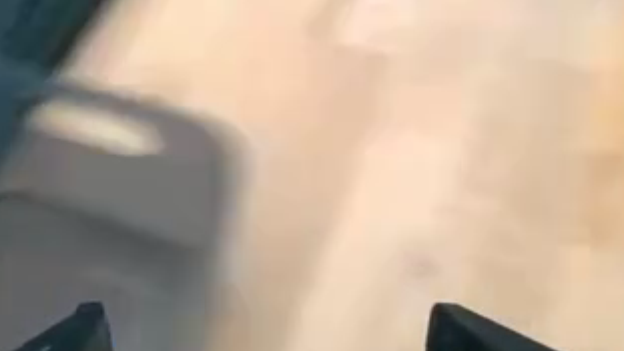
Camera-to-pixel (400,191) range? Roughly is fine.

Approx. 297 mm

what depth is pixel (105,285) at
Roughly is fine.

Approx. 258 mm

How far away does pixel (149,247) sit from the point where this was shot? Roughly is fine.

Approx. 270 mm

I wonder if pixel (402,93) is further away from the camera than pixel (496,315). (Y/N)

Y

How far do you reckon pixel (496,315) is from pixel (149,247)? Roughly is fine.

Approx. 143 mm

depth from camera for pixel (370,241)
Roughly is fine.

Approx. 281 mm

What is the true 3D distance from pixel (400,191) to pixel (370,241)? Roughly is fine.

Approx. 29 mm

Would you say pixel (305,141) lies more than 460 mm from where the camera is? (Y/N)

N

